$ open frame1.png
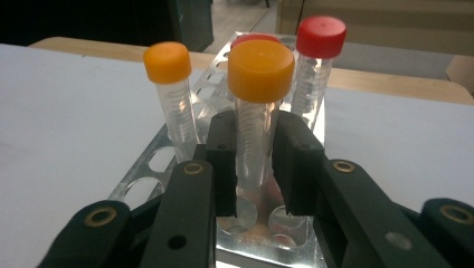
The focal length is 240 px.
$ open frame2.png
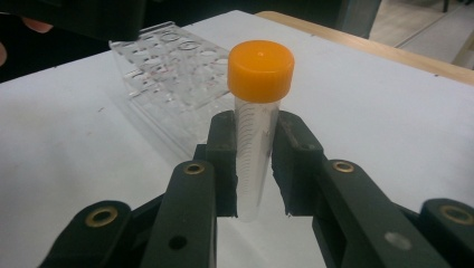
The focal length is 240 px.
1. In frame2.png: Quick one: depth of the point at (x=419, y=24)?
Its depth is about 2318 mm.
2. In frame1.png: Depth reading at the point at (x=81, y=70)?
375 mm, roughly.
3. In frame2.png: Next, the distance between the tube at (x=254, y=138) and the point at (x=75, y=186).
Close to 200 mm.
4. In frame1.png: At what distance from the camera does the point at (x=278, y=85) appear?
It's about 70 mm away.
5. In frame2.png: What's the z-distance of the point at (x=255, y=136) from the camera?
The depth is 83 mm.
